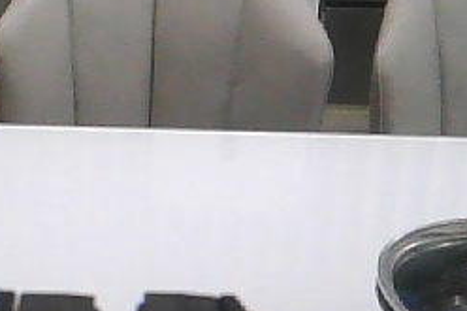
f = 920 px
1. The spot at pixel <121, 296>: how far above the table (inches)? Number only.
0.0
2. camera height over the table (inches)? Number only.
10.7
